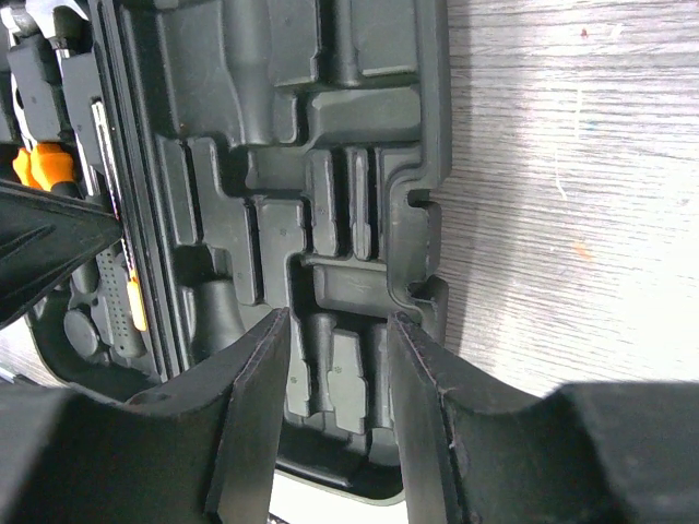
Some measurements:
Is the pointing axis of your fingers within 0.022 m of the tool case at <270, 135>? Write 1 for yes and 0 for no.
0
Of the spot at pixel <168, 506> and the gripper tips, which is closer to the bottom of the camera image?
the spot at pixel <168, 506>
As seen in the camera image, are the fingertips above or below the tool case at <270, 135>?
below
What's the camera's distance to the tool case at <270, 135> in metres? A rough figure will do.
0.19 m
